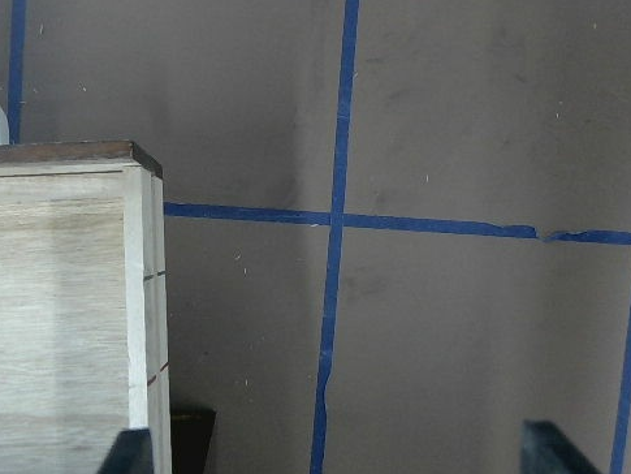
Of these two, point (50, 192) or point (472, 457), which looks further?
point (472, 457)

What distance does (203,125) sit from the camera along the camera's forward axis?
445mm

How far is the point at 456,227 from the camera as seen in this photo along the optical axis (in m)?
0.467

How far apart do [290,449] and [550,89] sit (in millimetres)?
341

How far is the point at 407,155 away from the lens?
1.505ft

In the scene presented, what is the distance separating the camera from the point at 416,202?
46.3 cm

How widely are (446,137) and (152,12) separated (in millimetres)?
237

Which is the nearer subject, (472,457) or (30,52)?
(30,52)

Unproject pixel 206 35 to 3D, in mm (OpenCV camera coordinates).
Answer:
(-80, -148, 438)

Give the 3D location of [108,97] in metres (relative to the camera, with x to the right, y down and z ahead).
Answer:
(-0.153, -0.104, 0.438)

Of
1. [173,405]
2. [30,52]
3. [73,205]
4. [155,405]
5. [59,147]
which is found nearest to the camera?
[59,147]

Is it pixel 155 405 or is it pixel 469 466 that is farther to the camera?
pixel 469 466

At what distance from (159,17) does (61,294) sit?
21.8 cm

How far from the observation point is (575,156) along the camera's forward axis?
46.8cm

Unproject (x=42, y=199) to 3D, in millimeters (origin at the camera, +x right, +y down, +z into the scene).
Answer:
(-154, -21, 333)

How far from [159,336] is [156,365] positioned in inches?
0.69

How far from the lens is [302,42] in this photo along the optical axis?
0.443 meters

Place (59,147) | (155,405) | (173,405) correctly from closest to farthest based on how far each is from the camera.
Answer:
1. (59,147)
2. (155,405)
3. (173,405)

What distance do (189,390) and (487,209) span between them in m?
0.268

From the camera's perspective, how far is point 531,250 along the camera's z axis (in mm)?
474

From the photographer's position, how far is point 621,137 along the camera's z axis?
1.537 feet

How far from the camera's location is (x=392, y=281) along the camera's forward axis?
0.469m

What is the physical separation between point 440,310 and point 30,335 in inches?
11.49
